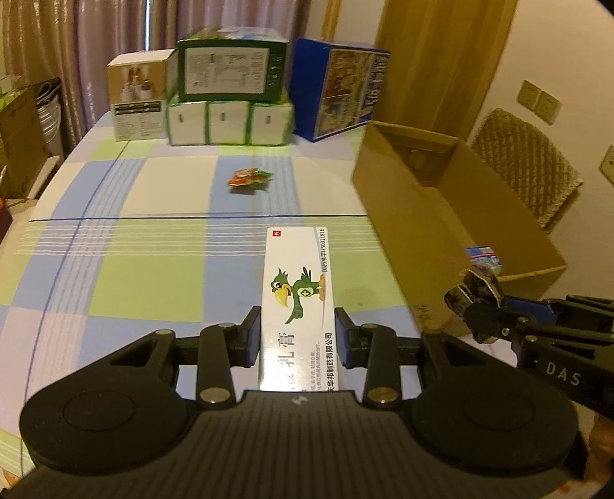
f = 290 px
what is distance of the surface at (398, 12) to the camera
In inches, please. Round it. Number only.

22

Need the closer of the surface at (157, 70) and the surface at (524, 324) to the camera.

surface at (524, 324)

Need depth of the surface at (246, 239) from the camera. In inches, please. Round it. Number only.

16

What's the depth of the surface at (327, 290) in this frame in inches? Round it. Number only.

6

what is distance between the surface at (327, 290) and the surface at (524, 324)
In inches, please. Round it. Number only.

5

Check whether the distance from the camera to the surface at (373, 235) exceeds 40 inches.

No.

